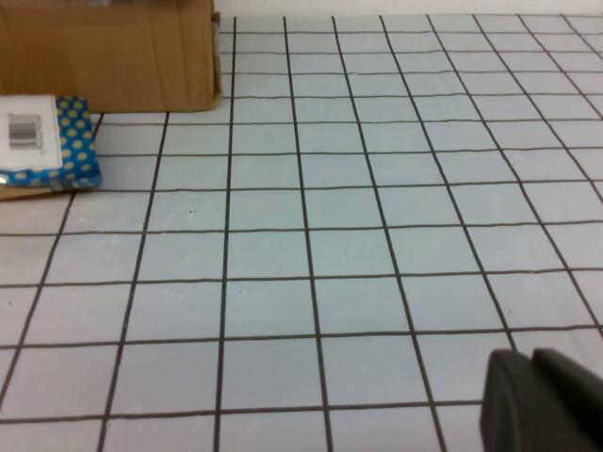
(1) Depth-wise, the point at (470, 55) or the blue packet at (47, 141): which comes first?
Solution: The blue packet at (47, 141), I think.
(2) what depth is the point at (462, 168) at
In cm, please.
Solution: Looks like 39.0 cm.
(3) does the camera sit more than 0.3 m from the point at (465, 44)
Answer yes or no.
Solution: yes
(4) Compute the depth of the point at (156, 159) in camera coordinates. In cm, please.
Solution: Maybe 38.4 cm.
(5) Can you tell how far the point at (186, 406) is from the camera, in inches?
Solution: Roughly 9.9 in from the viewpoint.
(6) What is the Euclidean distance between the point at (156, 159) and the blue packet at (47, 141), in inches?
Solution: Close to 2.9 in.
